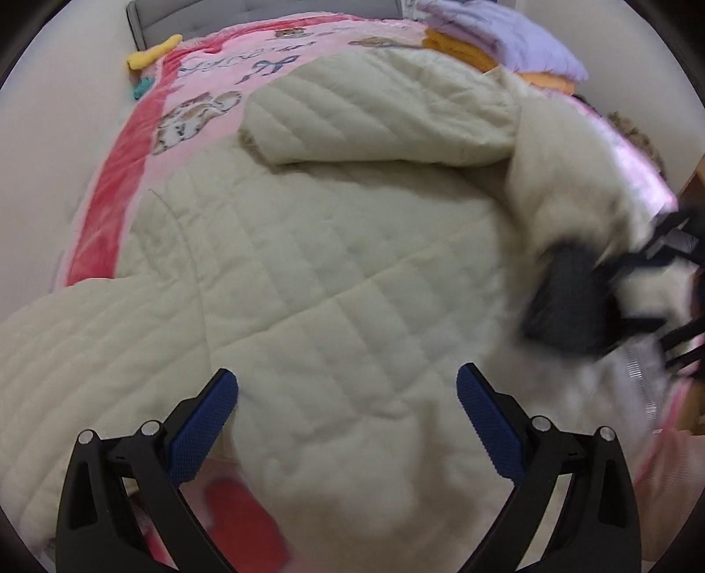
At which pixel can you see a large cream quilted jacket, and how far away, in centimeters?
(317, 247), 14.6 centimeters

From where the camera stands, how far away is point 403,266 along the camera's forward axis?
5.48 inches

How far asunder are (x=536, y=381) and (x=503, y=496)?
7.1cm

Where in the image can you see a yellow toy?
(152,52)

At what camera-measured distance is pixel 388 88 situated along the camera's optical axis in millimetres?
171

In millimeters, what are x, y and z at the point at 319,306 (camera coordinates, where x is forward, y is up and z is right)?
(131, -5, -14)

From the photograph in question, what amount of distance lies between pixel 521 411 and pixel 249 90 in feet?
1.779

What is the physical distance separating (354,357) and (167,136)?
18.22 inches

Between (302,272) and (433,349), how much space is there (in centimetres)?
7.6

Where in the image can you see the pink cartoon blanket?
(212, 79)

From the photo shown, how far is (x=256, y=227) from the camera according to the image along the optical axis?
154 millimetres

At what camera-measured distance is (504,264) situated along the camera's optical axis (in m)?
0.147

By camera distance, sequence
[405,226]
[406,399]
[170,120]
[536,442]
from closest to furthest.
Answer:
1. [536,442]
2. [406,399]
3. [405,226]
4. [170,120]

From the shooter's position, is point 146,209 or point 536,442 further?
point 146,209

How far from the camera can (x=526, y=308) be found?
5.44 inches

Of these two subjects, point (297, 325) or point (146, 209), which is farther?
point (146, 209)

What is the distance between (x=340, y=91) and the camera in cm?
17.6

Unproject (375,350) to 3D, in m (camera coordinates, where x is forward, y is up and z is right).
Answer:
(0.122, -0.024, 0.013)

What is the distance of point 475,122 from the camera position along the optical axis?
159mm

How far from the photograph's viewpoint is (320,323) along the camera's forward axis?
12.8 centimetres
